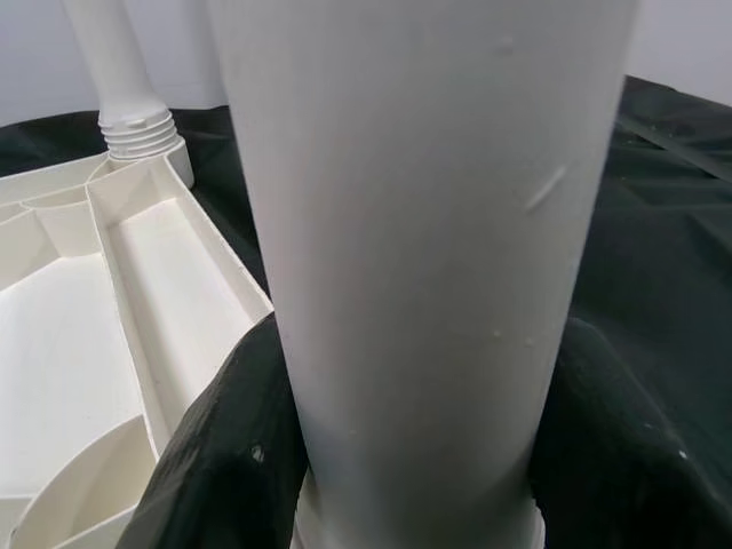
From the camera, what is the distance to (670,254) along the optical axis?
0.231 metres

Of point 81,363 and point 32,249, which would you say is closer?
point 81,363

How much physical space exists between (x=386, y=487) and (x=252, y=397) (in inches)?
0.87

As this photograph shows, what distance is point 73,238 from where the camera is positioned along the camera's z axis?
0.956ft

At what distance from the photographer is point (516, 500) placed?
0.068 meters

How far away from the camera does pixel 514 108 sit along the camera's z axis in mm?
49

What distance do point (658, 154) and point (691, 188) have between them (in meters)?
0.064

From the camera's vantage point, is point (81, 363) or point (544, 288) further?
point (81, 363)

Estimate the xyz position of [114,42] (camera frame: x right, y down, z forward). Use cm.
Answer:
(-16.7, -15.2, 30.8)

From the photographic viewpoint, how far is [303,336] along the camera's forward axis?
5.8 cm

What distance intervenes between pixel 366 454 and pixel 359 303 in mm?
22

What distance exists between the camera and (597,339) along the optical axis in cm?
6.6

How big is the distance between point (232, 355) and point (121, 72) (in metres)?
0.322

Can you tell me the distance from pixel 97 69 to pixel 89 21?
0.094 feet

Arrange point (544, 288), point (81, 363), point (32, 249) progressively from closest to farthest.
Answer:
point (544, 288), point (81, 363), point (32, 249)

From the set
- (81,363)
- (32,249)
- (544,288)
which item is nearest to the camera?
(544,288)

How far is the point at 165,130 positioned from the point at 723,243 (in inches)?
13.81

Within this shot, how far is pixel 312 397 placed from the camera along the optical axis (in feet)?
0.202

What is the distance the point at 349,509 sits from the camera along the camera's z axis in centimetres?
6.9

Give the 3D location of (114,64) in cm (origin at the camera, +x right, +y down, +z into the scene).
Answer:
(-17.0, -14.0, 31.3)

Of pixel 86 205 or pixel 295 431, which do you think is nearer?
pixel 295 431

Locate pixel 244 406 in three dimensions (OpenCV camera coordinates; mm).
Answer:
(-16, 18, 59)

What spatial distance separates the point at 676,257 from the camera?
228 millimetres
